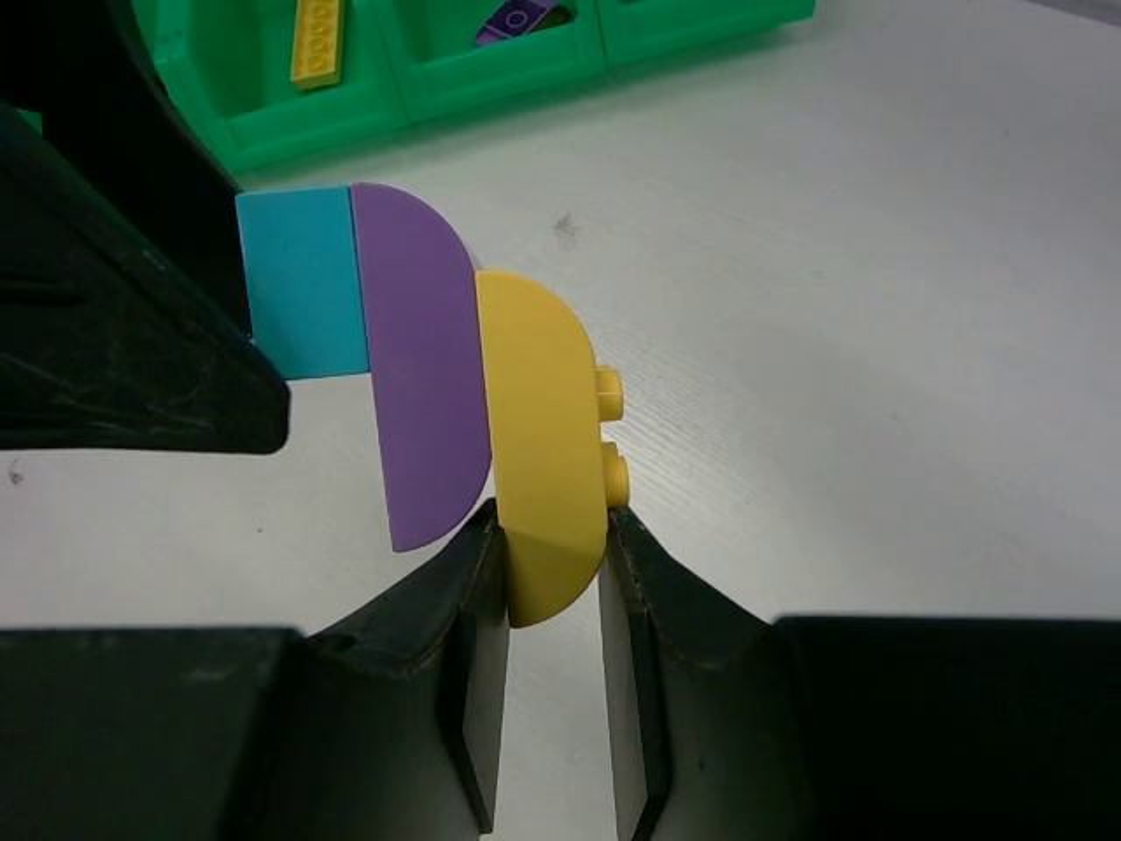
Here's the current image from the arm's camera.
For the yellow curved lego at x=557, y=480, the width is 1.9 centimeters.
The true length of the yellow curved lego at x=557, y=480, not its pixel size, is 5.6 centimeters.
